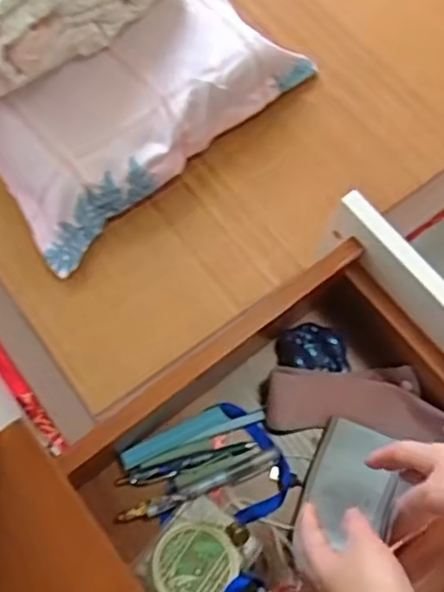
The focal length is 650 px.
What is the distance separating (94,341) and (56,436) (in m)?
0.138

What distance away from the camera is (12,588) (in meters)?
0.469

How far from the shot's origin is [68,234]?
87.9 cm

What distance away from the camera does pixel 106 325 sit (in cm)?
88.2

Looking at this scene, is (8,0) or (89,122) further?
(89,122)

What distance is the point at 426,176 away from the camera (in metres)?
1.007

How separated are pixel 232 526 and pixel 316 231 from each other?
0.466 m

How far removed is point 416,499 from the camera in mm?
485

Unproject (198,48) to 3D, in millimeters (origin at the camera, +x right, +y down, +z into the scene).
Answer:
(-37, -363, 961)

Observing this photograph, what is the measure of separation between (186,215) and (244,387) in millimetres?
337

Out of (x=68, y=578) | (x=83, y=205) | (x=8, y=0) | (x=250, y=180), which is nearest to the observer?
(x=68, y=578)

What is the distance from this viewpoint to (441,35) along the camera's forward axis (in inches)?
44.06

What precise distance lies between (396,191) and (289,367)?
44.1cm

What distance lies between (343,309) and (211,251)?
0.885 ft

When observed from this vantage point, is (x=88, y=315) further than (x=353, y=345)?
Yes

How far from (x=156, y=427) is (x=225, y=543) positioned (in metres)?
0.133

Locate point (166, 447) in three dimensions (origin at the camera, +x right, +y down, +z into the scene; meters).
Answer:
(-0.059, 0.157, 0.667)

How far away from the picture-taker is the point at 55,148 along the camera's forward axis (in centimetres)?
87.6

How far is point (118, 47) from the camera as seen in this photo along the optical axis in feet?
3.082

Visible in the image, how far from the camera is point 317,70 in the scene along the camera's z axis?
1052mm

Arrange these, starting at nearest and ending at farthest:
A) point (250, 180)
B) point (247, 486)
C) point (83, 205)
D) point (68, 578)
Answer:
point (68, 578)
point (247, 486)
point (83, 205)
point (250, 180)

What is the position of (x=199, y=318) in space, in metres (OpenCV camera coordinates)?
(-0.033, 0.031, 0.885)

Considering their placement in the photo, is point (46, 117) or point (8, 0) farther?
point (46, 117)
